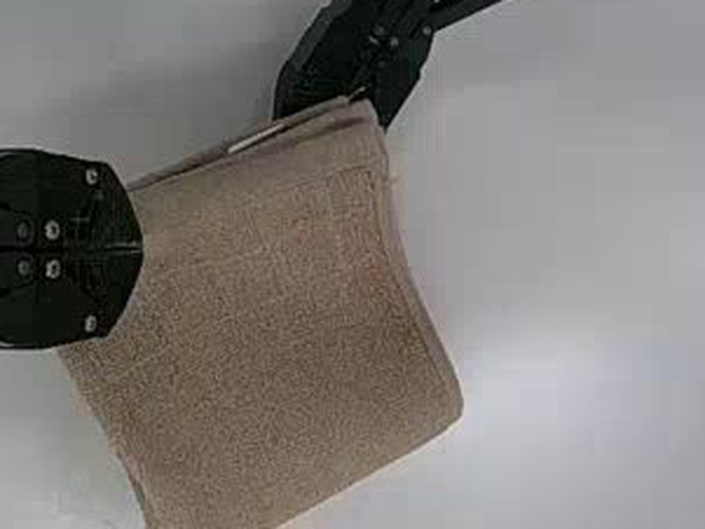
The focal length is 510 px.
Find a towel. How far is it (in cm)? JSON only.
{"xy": [268, 382], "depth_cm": 23.9}
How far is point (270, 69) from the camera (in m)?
0.266
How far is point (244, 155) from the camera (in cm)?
21.7
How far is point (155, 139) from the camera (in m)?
0.253
